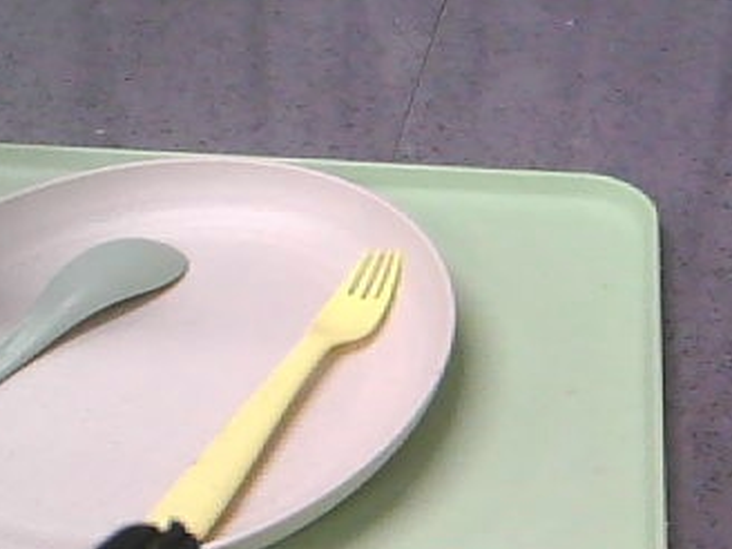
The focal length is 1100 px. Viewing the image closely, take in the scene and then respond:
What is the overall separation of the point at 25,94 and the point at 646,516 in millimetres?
433

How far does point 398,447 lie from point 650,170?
219mm

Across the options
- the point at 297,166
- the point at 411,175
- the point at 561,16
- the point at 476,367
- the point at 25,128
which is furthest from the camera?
the point at 561,16

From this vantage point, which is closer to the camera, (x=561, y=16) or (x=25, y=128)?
(x=25, y=128)

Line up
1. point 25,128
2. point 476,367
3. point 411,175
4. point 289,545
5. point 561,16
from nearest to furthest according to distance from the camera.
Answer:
1. point 289,545
2. point 476,367
3. point 411,175
4. point 25,128
5. point 561,16

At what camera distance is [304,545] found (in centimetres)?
35.7

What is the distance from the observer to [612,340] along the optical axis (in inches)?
16.68

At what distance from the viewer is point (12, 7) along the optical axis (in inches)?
28.83

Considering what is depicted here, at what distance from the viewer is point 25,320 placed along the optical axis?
1.460 ft

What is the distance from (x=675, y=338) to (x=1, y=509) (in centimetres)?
25.1

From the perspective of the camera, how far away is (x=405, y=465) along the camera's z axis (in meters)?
0.38

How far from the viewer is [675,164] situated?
1.735 feet

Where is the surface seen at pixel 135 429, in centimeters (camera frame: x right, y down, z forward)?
(-8.2, 5.5, 40.4)

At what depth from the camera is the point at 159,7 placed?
2.363 feet

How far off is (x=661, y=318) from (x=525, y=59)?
0.24 m

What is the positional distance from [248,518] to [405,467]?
2.16 inches

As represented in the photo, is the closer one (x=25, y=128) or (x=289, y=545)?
(x=289, y=545)

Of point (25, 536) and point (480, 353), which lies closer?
point (25, 536)

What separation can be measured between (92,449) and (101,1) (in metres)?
0.41

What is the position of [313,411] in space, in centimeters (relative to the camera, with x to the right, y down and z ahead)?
(-1.9, 5.0, 40.5)

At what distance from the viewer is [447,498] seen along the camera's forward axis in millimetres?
367

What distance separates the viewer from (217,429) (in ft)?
1.32

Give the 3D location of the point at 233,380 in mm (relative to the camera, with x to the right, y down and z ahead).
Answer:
(-49, 40, 421)
